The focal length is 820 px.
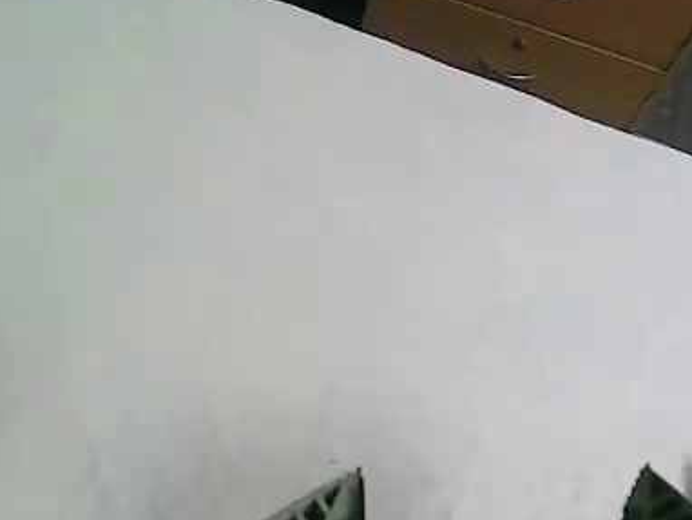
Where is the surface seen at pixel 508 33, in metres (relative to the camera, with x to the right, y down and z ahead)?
(0.262, -0.364, 1.337)

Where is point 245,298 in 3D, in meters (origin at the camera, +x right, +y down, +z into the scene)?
(-0.051, 0.019, 0.417)

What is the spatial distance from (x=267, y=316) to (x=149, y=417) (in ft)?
0.252

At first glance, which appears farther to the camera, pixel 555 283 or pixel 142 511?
pixel 555 283

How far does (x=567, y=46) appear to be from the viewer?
4.388ft

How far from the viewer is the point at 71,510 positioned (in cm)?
34.6

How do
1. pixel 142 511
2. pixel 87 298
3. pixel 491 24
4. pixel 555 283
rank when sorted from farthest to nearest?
pixel 491 24 > pixel 555 283 > pixel 87 298 > pixel 142 511

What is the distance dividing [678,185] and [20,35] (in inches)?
15.85

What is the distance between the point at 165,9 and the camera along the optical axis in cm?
51.4

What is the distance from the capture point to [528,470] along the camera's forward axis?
1.291 feet

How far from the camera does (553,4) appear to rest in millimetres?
1284

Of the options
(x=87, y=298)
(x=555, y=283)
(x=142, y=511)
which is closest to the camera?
(x=142, y=511)

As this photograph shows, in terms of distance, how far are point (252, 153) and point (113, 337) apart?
0.445ft

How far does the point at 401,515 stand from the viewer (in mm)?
369

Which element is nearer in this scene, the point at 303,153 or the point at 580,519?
the point at 580,519

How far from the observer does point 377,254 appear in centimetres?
44.8

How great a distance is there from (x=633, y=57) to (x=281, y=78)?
994mm

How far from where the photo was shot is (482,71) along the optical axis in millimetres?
1405

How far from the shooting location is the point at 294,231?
446mm

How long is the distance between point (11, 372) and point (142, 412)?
0.193 ft

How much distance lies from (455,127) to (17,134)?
246 millimetres

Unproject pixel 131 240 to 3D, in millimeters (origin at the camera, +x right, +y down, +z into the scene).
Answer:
(-108, -9, 424)
